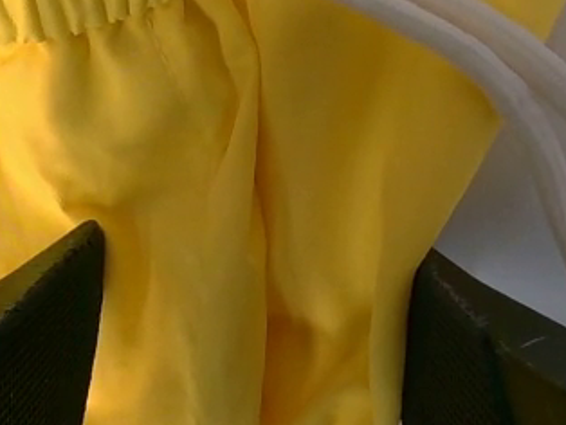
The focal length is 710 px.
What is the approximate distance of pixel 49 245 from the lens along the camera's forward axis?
0.140 m

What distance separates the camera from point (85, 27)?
5.23 inches

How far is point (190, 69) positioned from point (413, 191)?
0.161ft

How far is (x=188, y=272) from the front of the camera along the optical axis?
146 millimetres

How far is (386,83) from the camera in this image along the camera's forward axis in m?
0.133

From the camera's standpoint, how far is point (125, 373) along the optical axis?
15.8 centimetres

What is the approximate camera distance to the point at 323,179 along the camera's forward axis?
138 mm

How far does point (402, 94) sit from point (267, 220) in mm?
37

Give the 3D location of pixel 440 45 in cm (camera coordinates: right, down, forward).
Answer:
(2.7, -2.9, 11.9)

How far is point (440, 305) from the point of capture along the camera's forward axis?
120 mm

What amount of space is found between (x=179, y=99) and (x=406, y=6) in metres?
0.047

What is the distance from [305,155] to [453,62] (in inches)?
1.30

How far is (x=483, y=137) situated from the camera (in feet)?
0.431

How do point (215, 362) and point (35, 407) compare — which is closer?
point (35, 407)

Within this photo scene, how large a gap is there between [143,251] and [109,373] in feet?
0.103

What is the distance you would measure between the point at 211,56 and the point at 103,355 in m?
0.071

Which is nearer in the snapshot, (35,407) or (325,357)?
(35,407)

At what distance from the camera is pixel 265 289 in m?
0.151

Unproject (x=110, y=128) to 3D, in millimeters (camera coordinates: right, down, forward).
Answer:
(-34, -17, 138)

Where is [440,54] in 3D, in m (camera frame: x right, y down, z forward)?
(0.027, -0.028, 0.121)
